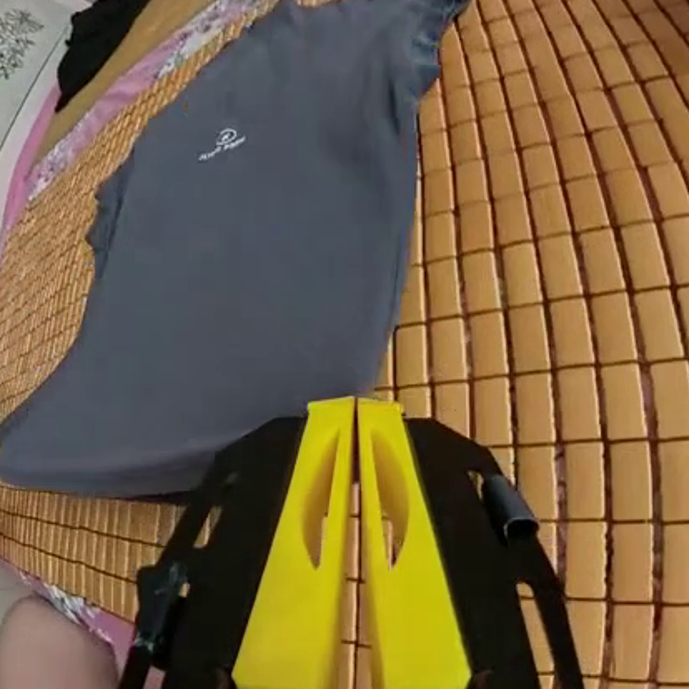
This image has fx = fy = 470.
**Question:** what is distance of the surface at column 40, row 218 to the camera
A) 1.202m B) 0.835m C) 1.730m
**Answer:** B)

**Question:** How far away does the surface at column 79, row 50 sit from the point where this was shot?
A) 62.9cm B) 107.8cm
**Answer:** B)

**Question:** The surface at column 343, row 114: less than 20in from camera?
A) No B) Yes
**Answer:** B)

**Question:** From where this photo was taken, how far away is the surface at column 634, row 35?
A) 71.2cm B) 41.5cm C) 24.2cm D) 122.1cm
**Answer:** C)

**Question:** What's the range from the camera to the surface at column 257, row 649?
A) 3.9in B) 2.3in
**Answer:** B)

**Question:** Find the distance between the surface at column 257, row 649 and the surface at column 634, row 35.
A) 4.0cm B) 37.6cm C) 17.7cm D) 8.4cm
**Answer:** B)

